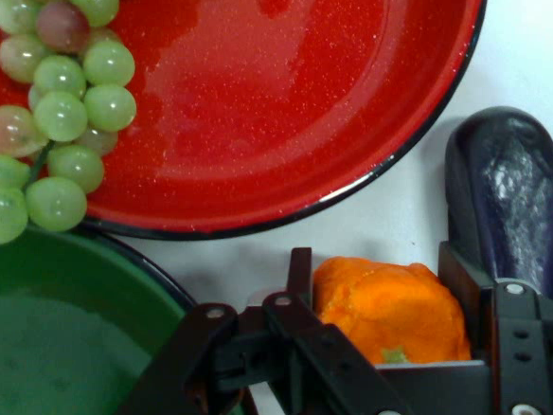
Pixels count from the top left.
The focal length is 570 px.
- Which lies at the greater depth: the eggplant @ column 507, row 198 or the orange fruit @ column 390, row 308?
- The eggplant.
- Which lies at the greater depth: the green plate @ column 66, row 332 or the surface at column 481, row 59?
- The surface at column 481, row 59.
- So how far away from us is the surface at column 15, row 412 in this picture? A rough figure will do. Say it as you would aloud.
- Twenty-two centimetres.
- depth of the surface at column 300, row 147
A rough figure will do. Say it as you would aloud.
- Twenty-four centimetres.
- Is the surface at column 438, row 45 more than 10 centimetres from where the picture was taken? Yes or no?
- Yes.
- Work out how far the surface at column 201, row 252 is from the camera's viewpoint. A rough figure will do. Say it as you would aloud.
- Twenty-four centimetres.
